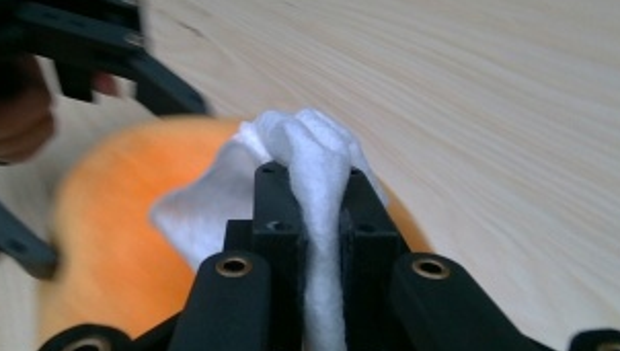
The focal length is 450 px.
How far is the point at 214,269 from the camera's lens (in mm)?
68

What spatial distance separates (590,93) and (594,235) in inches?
4.07

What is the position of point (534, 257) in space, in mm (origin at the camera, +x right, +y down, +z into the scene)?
(96, 35, 206)

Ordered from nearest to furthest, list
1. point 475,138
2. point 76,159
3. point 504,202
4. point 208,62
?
point 504,202 < point 475,138 < point 76,159 < point 208,62

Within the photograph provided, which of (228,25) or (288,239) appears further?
(228,25)

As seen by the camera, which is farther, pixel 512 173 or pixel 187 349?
pixel 512 173

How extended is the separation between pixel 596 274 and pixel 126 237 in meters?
0.19

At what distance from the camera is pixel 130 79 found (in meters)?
0.17

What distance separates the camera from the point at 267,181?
91 mm

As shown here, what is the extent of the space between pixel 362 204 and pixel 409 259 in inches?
0.62

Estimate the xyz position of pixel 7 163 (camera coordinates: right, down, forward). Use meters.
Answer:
(-0.143, -0.006, 0.195)

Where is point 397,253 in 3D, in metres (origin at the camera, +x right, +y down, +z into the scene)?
(0.014, 0.013, 0.076)

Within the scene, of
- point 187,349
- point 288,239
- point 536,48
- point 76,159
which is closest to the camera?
point 187,349

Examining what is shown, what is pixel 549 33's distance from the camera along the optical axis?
0.32 meters

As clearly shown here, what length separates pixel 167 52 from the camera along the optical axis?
37.0 centimetres

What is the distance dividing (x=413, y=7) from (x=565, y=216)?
0.711ft

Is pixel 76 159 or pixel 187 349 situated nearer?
pixel 187 349

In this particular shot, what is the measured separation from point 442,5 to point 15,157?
1.050 feet

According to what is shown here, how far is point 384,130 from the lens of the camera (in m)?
0.27

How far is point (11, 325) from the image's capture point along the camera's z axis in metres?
0.21

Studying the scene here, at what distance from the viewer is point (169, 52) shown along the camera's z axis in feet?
1.21

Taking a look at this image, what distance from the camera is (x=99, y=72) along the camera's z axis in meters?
0.17

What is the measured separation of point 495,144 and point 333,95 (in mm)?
104
